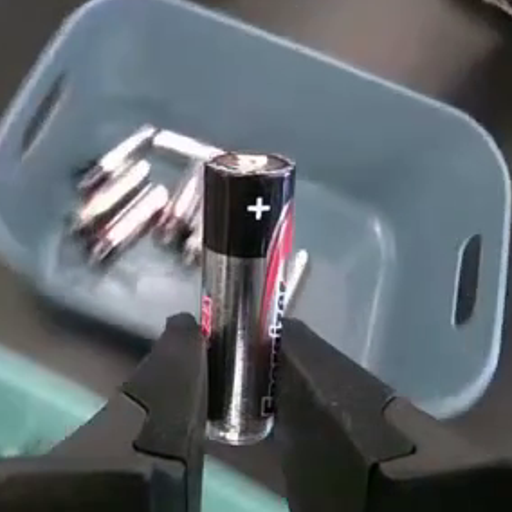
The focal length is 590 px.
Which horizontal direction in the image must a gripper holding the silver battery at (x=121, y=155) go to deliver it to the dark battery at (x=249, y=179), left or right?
right

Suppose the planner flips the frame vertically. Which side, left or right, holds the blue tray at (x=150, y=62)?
left

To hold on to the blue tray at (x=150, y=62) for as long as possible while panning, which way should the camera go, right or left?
left

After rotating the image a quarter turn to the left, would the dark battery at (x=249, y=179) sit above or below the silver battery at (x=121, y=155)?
above

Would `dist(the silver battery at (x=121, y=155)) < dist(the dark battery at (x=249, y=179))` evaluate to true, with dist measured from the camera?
no

